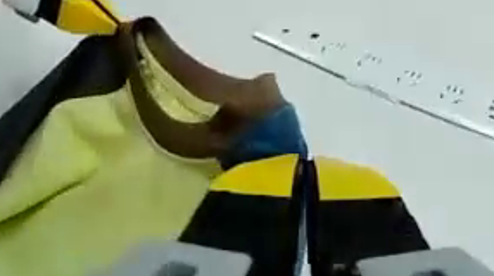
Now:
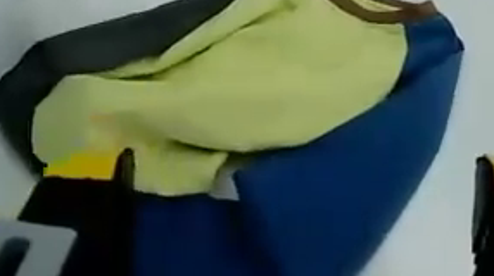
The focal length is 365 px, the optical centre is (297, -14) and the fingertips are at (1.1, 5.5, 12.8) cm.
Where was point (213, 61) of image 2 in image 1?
[43, 232]
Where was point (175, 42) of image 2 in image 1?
out of view
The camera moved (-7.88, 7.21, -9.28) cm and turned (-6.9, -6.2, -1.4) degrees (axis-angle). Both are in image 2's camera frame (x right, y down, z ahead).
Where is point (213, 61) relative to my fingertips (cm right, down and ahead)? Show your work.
Same point in image 1: (43, 232)
Lens distortion: too large to triangulate
Depth by eye ≈ 28.9 cm
Right of the camera ≈ -6.9 cm
Down from the camera ≈ 6.2 cm
Offset = (right, down, depth) - fingertips = (-6.9, 6.2, 28.9) - (1.1, 5.5, 12.8) = (-8.0, 0.7, 16.1) cm
Between the fingers? no
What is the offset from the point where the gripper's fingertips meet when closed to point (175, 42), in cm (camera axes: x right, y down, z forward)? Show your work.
Same point in image 1: out of view, so can't triangulate
Depth by eye ≈ 30.2 cm
Right of the camera ≈ -10.7 cm
Down from the camera ≈ 4.9 cm
Offset = (right, down, depth) - fingertips = (-10.7, 4.9, 30.2) - (1.1, 5.5, 12.8) = (-11.8, -0.6, 17.4) cm
Between the fingers? no
